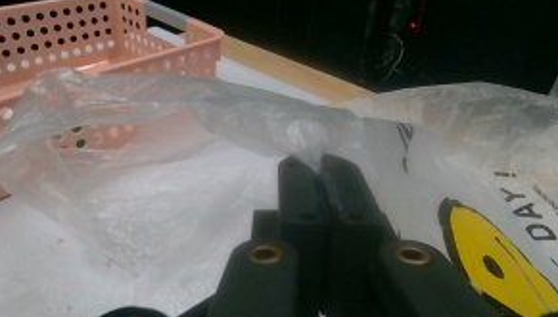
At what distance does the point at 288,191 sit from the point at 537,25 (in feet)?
5.640

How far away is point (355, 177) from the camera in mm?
96

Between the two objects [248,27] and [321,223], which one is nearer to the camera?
[321,223]

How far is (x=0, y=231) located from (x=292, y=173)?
28.6 centimetres

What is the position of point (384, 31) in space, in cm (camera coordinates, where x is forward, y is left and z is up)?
(193.0, -48.4, 57.9)

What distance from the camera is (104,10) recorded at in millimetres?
523

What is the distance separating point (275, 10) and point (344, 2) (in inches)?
10.26

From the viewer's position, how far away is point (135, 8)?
1.655 ft

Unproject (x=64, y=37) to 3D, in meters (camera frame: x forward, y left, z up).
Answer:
(0.499, 0.254, 0.143)

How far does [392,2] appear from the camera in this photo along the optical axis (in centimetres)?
189.2

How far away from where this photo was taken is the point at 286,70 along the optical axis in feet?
1.924

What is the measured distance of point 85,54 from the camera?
20.61 inches

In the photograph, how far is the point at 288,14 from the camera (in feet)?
5.000

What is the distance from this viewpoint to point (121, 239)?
0.288 metres

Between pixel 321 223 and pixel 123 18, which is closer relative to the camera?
pixel 321 223

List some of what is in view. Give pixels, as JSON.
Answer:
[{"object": "bag", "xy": [298, 135]}]
